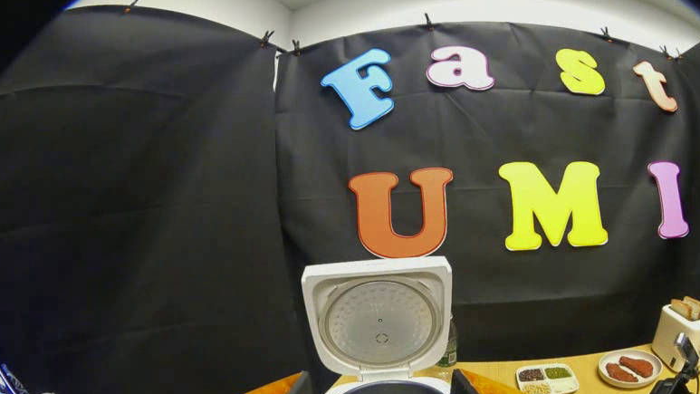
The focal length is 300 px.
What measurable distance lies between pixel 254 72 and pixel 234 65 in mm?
92

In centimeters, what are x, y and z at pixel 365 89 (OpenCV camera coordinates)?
(4.1, -43.2, 95.1)

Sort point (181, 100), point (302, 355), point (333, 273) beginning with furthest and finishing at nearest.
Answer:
point (302, 355), point (181, 100), point (333, 273)

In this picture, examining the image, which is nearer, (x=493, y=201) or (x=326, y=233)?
(x=493, y=201)

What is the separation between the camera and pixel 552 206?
68.6cm

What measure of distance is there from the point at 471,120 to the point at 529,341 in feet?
2.587

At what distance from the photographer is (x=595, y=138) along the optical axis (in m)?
0.655

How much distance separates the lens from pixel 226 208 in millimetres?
792

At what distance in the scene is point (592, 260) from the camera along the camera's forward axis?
0.607 metres

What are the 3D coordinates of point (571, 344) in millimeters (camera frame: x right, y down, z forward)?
(668, 480, 570)

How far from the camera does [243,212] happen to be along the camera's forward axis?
83.1 cm

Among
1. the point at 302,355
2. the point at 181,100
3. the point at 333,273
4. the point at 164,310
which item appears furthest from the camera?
the point at 302,355

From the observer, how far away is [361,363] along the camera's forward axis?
41.2cm

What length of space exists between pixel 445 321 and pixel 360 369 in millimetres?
178

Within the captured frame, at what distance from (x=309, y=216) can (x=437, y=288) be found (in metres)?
0.619

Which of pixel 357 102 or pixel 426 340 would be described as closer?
pixel 426 340

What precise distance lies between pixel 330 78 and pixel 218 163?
1.723 ft

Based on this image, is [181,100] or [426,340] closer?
[426,340]

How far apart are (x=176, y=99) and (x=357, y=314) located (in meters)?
0.819

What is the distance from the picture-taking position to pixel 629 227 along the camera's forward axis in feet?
1.862

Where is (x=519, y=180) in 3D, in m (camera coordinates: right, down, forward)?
(0.484, -0.073, 0.738)

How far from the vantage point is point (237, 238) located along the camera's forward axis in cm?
79.5

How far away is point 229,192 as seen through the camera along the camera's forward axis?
81.1 cm
